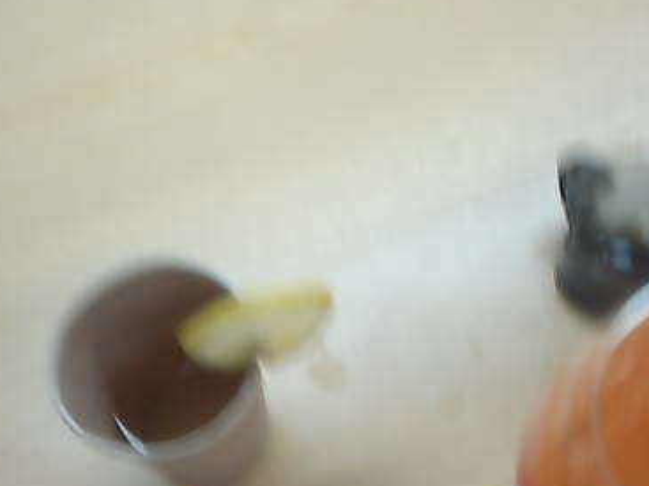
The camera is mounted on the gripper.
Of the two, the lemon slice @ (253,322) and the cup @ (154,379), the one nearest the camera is the lemon slice.
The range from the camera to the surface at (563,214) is 39.6 centimetres.
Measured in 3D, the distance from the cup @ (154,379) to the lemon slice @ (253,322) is 10.2 centimetres.
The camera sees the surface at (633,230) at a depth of 36.5 centimetres.
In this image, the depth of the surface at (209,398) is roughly 35.2 centimetres.
